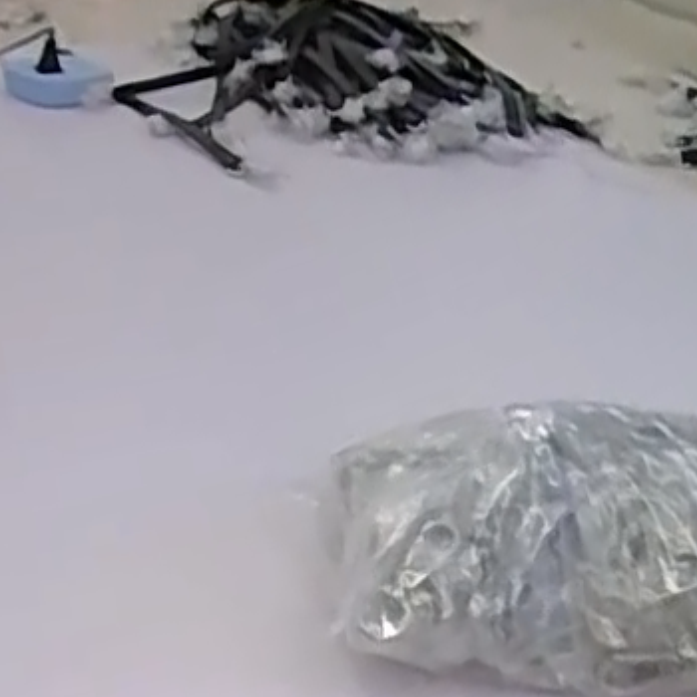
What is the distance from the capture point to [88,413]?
1489 millimetres

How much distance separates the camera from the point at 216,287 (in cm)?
134.1

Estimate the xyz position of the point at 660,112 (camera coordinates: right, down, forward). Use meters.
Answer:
(0.362, -0.274, 1.318)

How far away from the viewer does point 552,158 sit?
1.209m

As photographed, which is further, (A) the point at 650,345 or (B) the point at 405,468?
(A) the point at 650,345

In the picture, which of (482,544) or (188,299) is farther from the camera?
(188,299)

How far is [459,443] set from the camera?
0.526 metres

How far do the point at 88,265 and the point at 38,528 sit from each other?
0.399m

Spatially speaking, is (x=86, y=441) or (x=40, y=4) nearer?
(x=86, y=441)

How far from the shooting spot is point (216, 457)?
154.2 centimetres

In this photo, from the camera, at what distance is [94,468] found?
5.063 ft

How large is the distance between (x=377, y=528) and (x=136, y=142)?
839mm

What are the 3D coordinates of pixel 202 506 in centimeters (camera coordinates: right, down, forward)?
(-19.7, 21.3, 156.3)

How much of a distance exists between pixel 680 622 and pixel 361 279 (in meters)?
0.864

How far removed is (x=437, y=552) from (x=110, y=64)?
98.2 cm

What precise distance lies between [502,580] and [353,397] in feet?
3.183

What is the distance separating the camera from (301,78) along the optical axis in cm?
136.9

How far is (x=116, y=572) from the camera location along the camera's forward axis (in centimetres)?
163.4

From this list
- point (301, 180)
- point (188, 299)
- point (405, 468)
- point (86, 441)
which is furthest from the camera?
point (86, 441)

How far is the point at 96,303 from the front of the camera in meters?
1.393

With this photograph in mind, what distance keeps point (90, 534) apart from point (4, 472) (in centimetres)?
16.8

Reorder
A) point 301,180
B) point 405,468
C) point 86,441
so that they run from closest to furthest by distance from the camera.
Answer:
point 405,468
point 301,180
point 86,441

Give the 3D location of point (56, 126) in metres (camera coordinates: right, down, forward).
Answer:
(-0.327, -0.249, 1.294)
